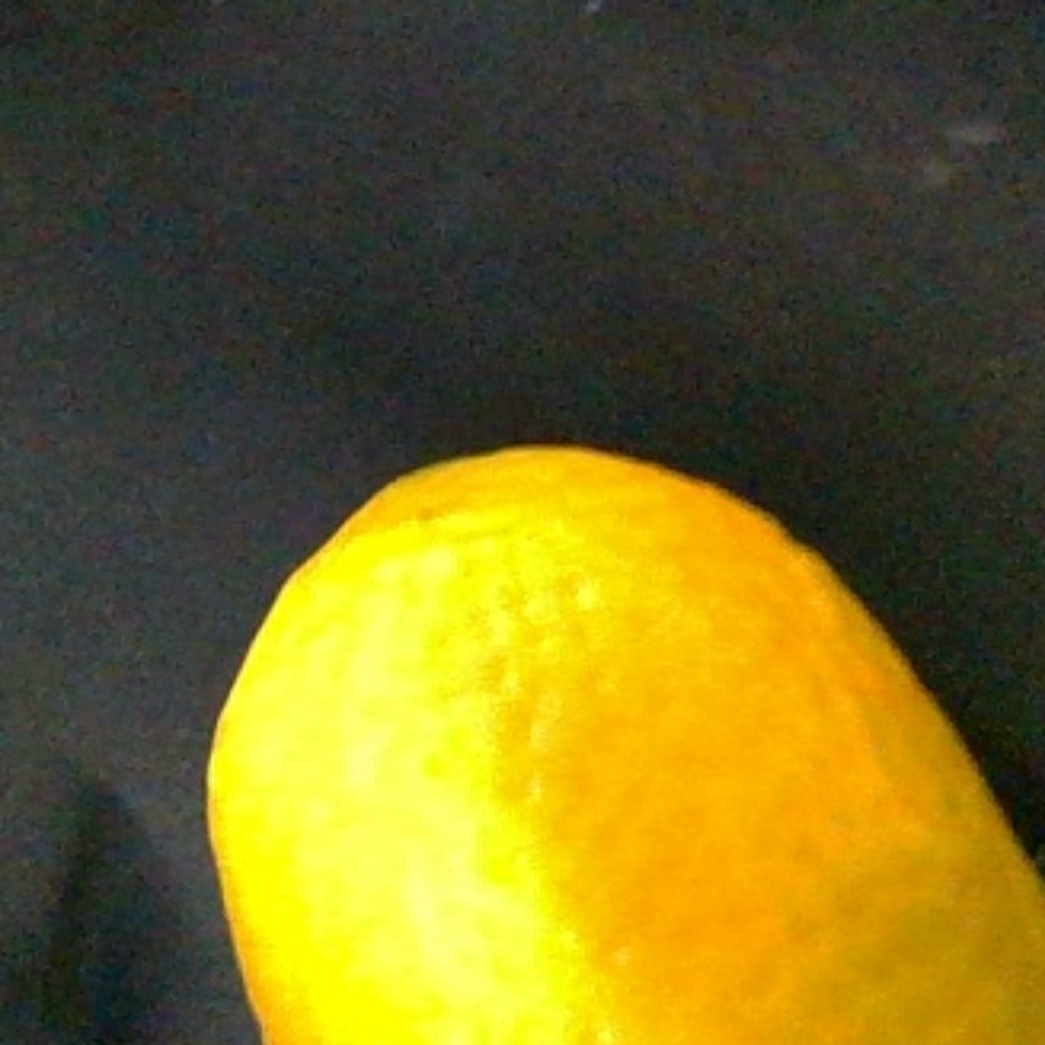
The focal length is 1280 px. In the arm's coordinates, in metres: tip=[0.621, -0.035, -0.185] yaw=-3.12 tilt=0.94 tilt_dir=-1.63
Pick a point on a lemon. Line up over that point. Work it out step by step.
Lemon: at (656, 896)
Going straight down, the gripper lands at: (499, 872)
Error right in the picture ≈ 0.004 m
Error up in the picture ≈ -0.006 m
Picture right, in the arm's axes = (cos(yaw), sin(yaw)) = (cos(-3.12), sin(-3.12)) = (-1.000, -0.022)
Picture up, in the arm's axes = (-sin(yaw), cos(yaw)) = (0.022, -1.000)
Move = error right * picture right + error up * picture up = 0.004 * (-1.000, -0.022) + (-0.006) * (0.022, -1.000) = (-0.004, 0.006) m
Target = tip + move = (0.621, -0.035) + (-0.004, 0.006) = (0.617, -0.029) m
Length of the move = sqrt((-0.004)^2 + 0.006^2) = 0.007 m
Lined up already (within 0.02 m)? 0.007 < 0.02, so yes
